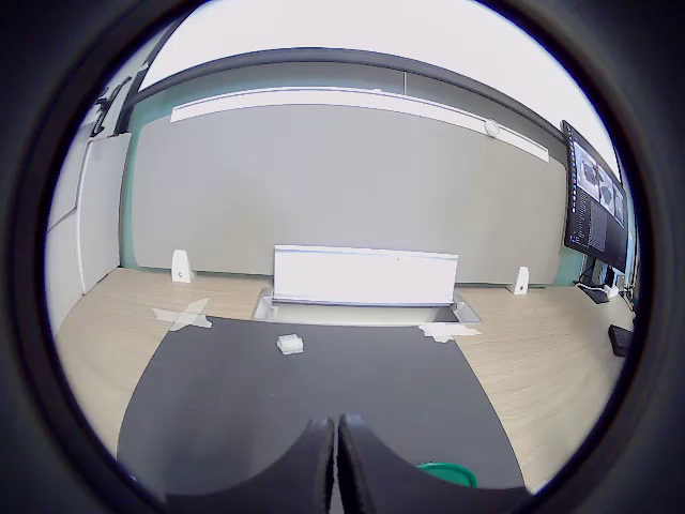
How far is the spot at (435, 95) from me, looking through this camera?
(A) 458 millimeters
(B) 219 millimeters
A
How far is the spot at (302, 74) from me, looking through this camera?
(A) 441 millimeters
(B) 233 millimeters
A
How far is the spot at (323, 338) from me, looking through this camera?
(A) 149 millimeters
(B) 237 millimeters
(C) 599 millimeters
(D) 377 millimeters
D
